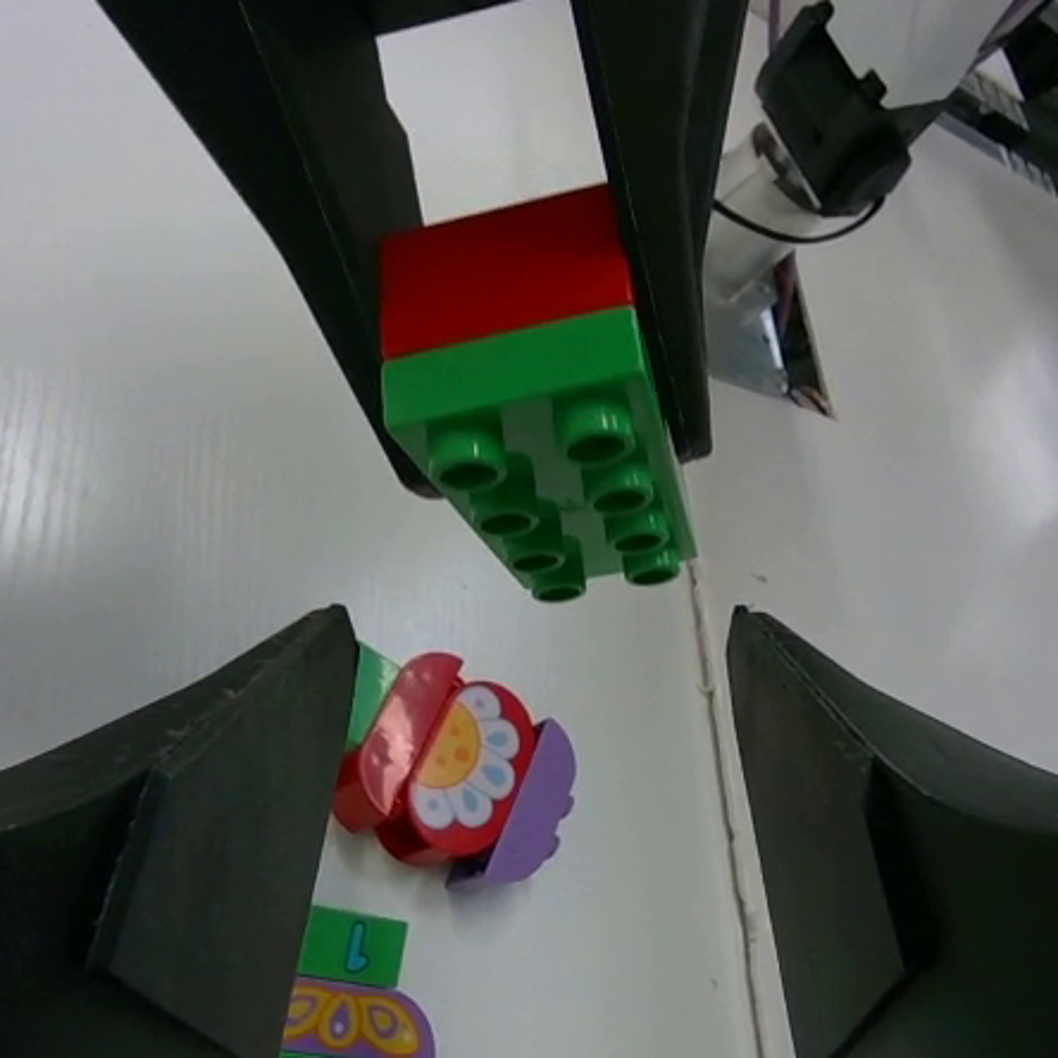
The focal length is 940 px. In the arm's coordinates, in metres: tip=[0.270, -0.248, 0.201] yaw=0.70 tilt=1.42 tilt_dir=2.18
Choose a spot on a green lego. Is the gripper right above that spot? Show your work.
Green lego: pixel (534, 425)
Spot straight below the gripper: (254, 852)
Error right in the picture ≈ -0.023 m (measured parallel to the ground, though from here the point appears right of the landing spot)
Error up in the picture ≈ 0.007 m
Picture right, in the arm's axes = (cos(yaw), sin(yaw)) = (cos(0.70), sin(0.70)) = (0.765, 0.644)
Picture up, in the arm's axes = (-sin(yaw), cos(yaw)) = (-0.644, 0.765)
Move = error right × picture right + error up × picture up = -0.023 × (0.765, 0.644) + 0.007 × (-0.644, 0.765) = (-0.022, -0.009) m
New position = tip + move = (0.270, -0.248) + (-0.022, -0.009) = (0.248, -0.257) m
Length of the move = √((-0.022)² + (-0.009)²) = 0.024 m
Lined up (within 0.02 m)? 0.024 ≥ 0.02, so no
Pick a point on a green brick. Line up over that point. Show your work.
Green brick: pixel (349, 947)
Spot straight below the gripper: (254, 852)
Error right in the picture ≈ 0.026 m
Error up in the picture ≈ -0.030 m
Picture right, in the arm's axes = (cos(yaw), sin(yaw)) = (cos(0.70), sin(0.70)) = (0.765, 0.644)
Picture up, in the arm's axes = (-sin(yaw), cos(yaw)) = (-0.644, 0.765)
Move = error right × picture right + error up × picture up = 0.026 × (0.765, 0.644) + (-0.030) × (-0.644, 0.765) = (0.039, -0.006) m
New position = tip + move = (0.270, -0.248) + (0.039, -0.006) = (0.309, -0.254) m
Length of the move = √(0.039² + (-0.006)²) = 0.039 m
Lined up before moving (within 0.02 m)? 0.039 ≥ 0.02, so no
